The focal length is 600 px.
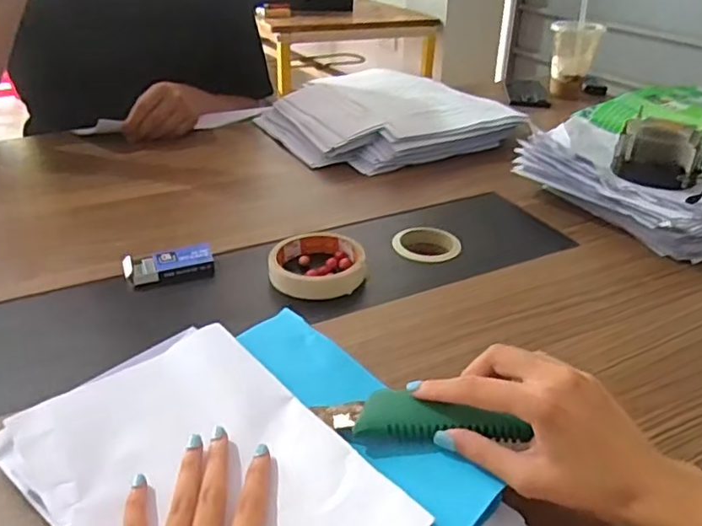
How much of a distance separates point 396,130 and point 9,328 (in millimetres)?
486

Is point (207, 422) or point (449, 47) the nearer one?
point (207, 422)

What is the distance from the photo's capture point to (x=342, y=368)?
1.349ft

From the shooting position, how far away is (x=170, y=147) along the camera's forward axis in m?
0.843

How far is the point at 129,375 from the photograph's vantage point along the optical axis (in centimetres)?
39.5

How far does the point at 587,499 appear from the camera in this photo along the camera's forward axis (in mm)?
301

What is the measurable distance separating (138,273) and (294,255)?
14.3 cm

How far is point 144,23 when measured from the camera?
108.3 cm

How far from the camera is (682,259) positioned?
58.8 centimetres

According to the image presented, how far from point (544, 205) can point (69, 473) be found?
1.809 ft

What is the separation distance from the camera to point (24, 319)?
51.2cm

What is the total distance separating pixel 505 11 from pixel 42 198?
1636mm

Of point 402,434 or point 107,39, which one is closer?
point 402,434

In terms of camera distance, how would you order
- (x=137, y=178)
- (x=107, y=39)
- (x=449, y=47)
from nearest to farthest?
(x=137, y=178)
(x=107, y=39)
(x=449, y=47)

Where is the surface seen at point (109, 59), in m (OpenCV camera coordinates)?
(-0.435, -0.367, 1.093)

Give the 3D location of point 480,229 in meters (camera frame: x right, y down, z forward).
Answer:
(0.148, -0.038, 0.684)

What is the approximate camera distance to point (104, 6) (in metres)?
1.059

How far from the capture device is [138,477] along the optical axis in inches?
13.45

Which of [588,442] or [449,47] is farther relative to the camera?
[449,47]

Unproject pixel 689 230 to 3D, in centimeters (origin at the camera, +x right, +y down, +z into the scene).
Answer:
(32.5, -3.1, 56.8)

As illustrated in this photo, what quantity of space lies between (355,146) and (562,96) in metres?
0.495

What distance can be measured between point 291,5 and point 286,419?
1.599 meters

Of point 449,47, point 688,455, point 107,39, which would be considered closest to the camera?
point 688,455
